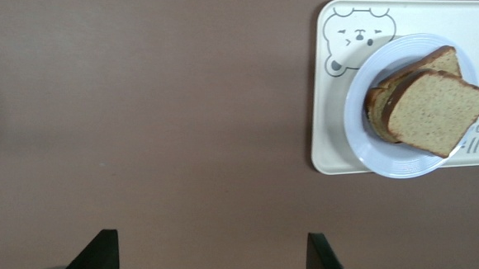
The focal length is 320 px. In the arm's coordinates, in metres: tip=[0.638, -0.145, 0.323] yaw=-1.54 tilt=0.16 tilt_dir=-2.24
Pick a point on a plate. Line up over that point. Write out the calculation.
Plate: pixel (393, 160)
Going straight down, the gripper lands at: (201, 130)
Error right in the image: about 0.300 m
Error up in the image: about -0.055 m
Image right, in the arm's axes = (cos(yaw), sin(yaw)) = (cos(-1.54), sin(-1.54)) = (0.031, -1.000)
Image up, in the arm's axes = (-sin(yaw), cos(yaw)) = (1.000, 0.031)
Move = error right * image right + error up * image up = 0.300 * (0.031, -1.000) + (-0.055) * (1.000, 0.031) = (-0.046, -0.302) m
New position = tip + move = (0.638, -0.145) + (-0.046, -0.302) = (0.592, -0.447) m
Distance to move = sqrt((-0.046)^2 + (-0.302)^2) = 0.305 m
Lined up before moving (within 0.02 m)? 0.305 >= 0.02, so no
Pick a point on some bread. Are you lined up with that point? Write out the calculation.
Bread: pixel (433, 106)
Going straight down, the gripper lands at: (201, 130)
Error right in the image: about 0.318 m
Error up in the image: about 0.036 m
Image right, in the arm's axes = (cos(yaw), sin(yaw)) = (cos(-1.54), sin(-1.54)) = (0.031, -1.000)
Image up, in the arm's axes = (-sin(yaw), cos(yaw)) = (1.000, 0.031)
Move = error right * image right + error up * image up = 0.318 * (0.031, -1.000) + 0.036 * (1.000, 0.031) = (0.046, -0.317) m
New position = tip + move = (0.638, -0.145) + (0.046, -0.317) = (0.684, -0.462) m
Distance to move = sqrt(0.046^2 + (-0.317)^2) = 0.320 m
Lined up (within 0.02 m)? 0.320 >= 0.02, so no
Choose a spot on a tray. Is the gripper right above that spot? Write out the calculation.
Tray: pixel (355, 26)
Going straight down, the gripper lands at: (201, 130)
Error right in the image: about 0.234 m
Error up in the image: about 0.150 m
Image right, in the arm's axes = (cos(yaw), sin(yaw)) = (cos(-1.54), sin(-1.54)) = (0.031, -1.000)
Image up, in the arm's axes = (-sin(yaw), cos(yaw)) = (1.000, 0.031)
Move = error right * image right + error up * image up = 0.234 * (0.031, -1.000) + 0.150 * (1.000, 0.031) = (0.157, -0.229) m
New position = tip + move = (0.638, -0.145) + (0.157, -0.229) = (0.795, -0.374) m
Distance to move = sqrt(0.157^2 + (-0.229)^2) = 0.278 m
Lined up (within 0.02 m)? 0.278 >= 0.02, so no
